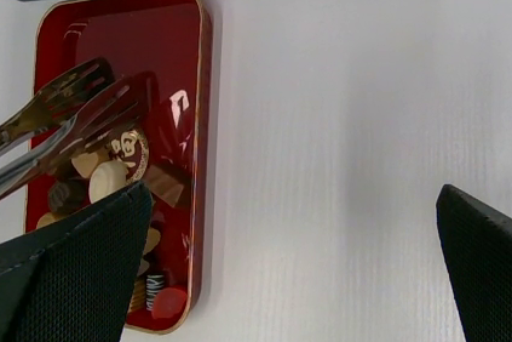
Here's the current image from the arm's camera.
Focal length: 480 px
remaining end effector advance to the red tray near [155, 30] (mm)? Answer in JSON. Answer: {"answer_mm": 205}
Where does the red tray sit, left or right, with respect to the gripper? Answer in JSON. Answer: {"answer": "left"}
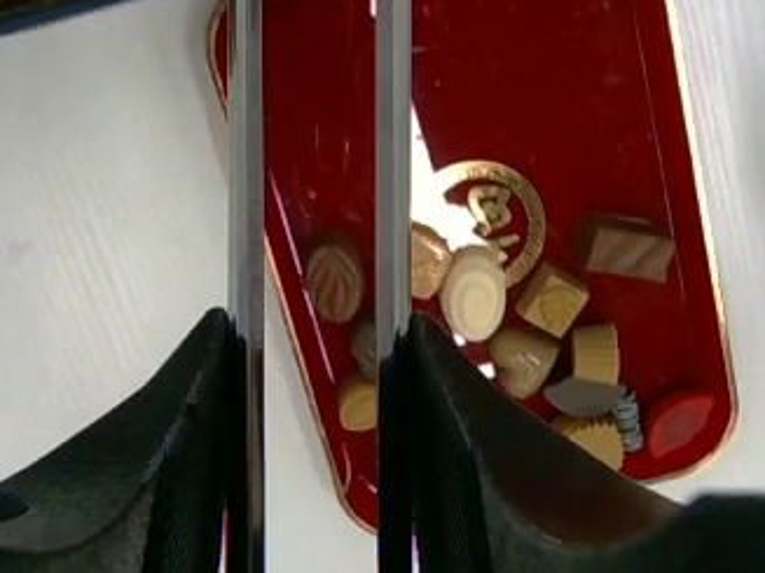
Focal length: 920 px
remaining end effector advance to the red tray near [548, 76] (mm)? Answer in JSON. Answer: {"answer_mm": 187}
Where does the red tray sit, left or right, with respect to the gripper? Answer in JSON. Answer: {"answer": "right"}
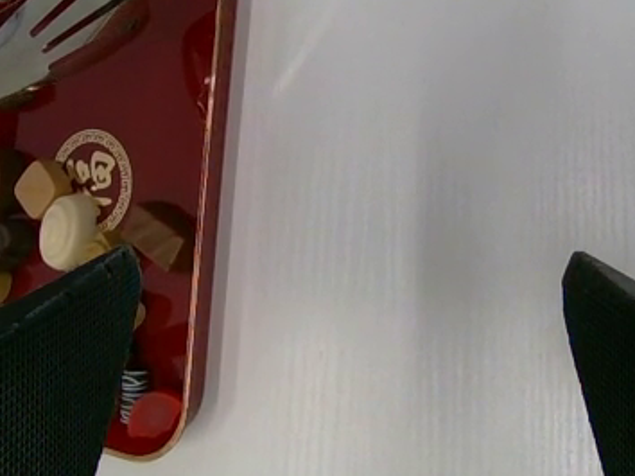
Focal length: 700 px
remaining end effector advance to the red tray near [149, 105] (mm)? Answer in JSON. Answer: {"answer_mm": 163}
Where does the red tray sit, left or right, with respect to the gripper? Answer in JSON. Answer: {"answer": "left"}
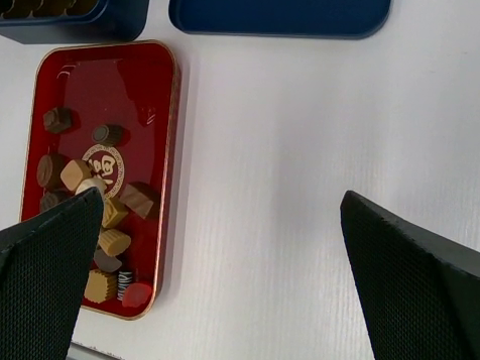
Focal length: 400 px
remaining end effector advance to the chocolate near [56, 119] (mm)? Answer in JSON. Answer: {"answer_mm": 188}
Where does the red tray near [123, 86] sit, left or right, with respect to the gripper? Answer in JSON. Answer: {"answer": "left"}
